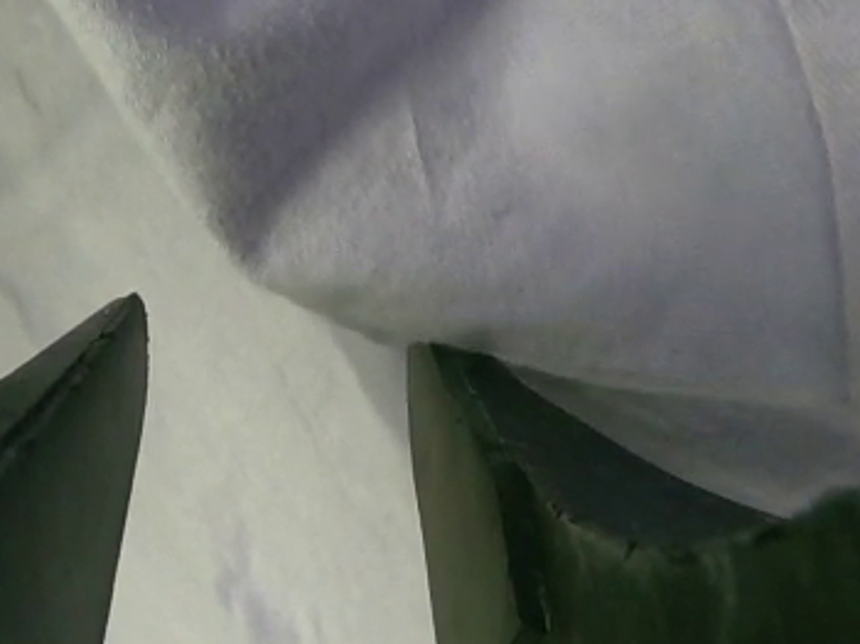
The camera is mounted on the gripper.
(1) Where does the cloth located at (271, 623) sit laterally compared with the fingertips? Measure in cm.
Solution: left by 0.5 cm
(2) distance from camera to the cloth located at (271, 623)? Measure in cm.
Solution: 24.9 cm
